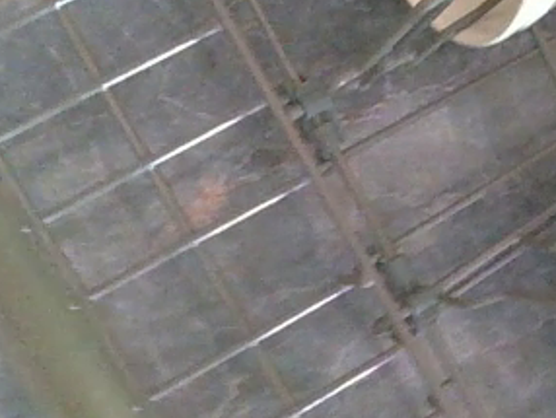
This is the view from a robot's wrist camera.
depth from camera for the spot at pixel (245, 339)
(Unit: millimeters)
About 306 mm
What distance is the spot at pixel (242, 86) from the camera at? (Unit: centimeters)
About 31.9 cm
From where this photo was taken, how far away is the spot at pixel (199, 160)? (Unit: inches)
About 12.3 in
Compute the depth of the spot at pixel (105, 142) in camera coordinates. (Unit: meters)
About 0.303 m
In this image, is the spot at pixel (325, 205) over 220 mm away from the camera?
Yes
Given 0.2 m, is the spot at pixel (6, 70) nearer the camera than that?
No
